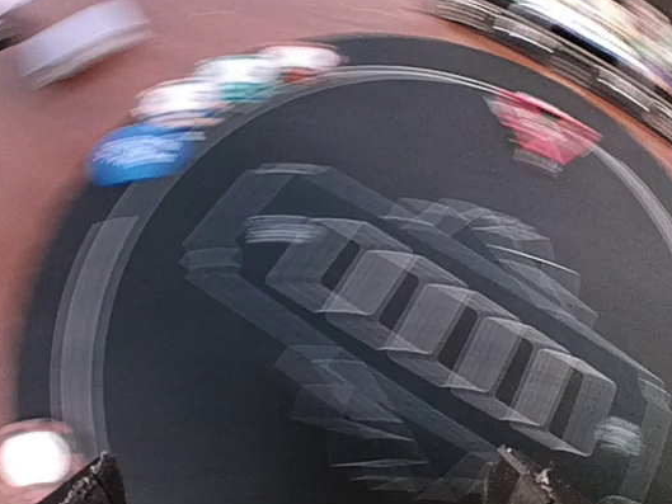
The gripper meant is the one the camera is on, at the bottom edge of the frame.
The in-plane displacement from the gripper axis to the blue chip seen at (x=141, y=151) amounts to 4.1 inches left and 1.8 inches up.
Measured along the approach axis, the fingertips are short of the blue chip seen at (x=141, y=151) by 7.7 inches.
